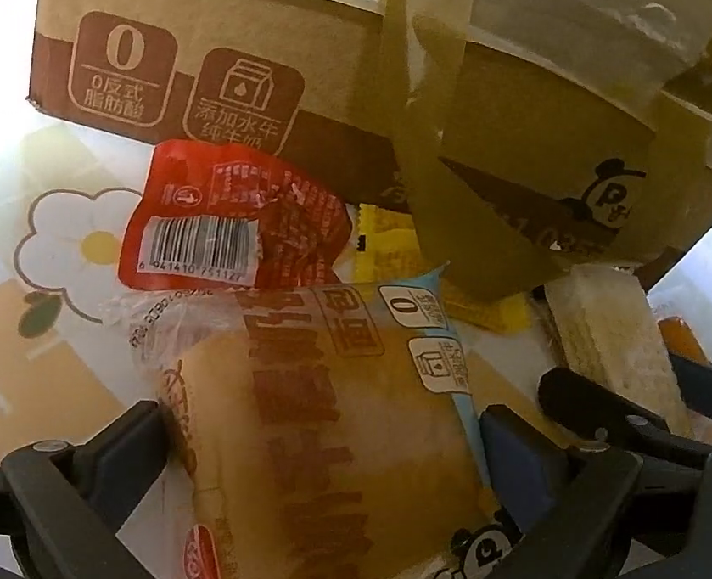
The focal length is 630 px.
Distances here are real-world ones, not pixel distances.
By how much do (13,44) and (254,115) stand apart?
0.392 feet

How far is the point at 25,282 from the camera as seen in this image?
17.5 centimetres

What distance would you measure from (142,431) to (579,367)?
0.555 feet

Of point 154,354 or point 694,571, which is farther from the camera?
point 154,354

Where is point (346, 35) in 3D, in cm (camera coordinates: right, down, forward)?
(-0.2, -7.8, 18.5)

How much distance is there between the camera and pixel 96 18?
18.2 centimetres

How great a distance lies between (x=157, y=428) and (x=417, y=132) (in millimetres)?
118

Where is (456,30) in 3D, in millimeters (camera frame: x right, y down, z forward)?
(31, -78, 180)

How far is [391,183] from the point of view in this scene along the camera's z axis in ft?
0.762

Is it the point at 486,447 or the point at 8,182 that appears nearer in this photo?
the point at 486,447

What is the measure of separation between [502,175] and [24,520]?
19.7 cm

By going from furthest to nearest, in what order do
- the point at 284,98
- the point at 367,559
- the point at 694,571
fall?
the point at 284,98 → the point at 367,559 → the point at 694,571

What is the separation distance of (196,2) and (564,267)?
0.171 metres

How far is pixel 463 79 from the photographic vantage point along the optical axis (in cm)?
19.6

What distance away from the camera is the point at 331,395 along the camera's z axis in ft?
0.443

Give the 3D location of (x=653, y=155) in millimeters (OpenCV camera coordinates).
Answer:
(116, -51, 224)

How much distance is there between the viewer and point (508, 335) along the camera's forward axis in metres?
0.243

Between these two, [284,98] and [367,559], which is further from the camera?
[284,98]

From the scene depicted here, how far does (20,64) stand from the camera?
0.730ft

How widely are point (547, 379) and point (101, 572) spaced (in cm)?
18.4

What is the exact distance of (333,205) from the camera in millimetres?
223

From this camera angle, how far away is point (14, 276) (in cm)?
17.4

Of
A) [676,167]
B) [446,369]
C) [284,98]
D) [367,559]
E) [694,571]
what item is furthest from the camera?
[676,167]
